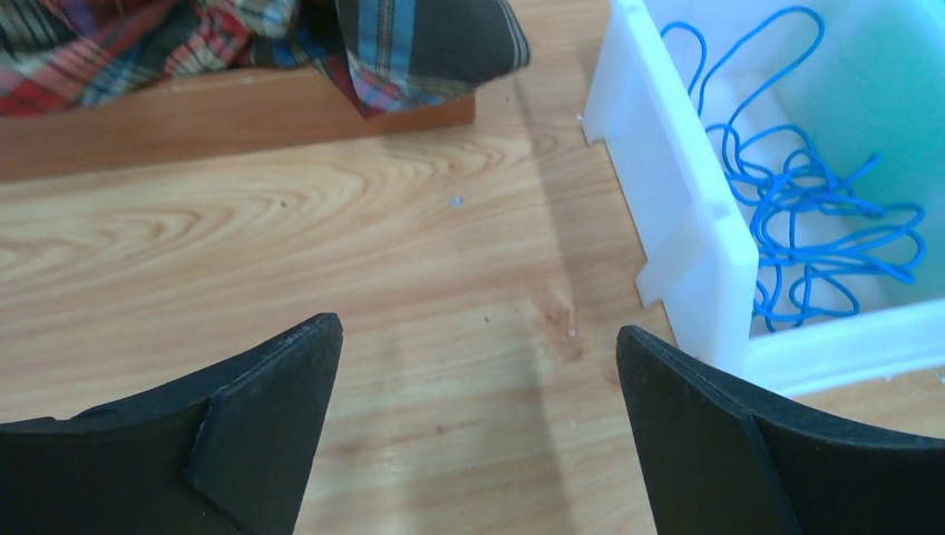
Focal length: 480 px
Which is nearer the fingertip pads, the plaid cloth located at (408, 52) or the white bin located at (860, 95)?
[A] the plaid cloth
[B] the white bin
A
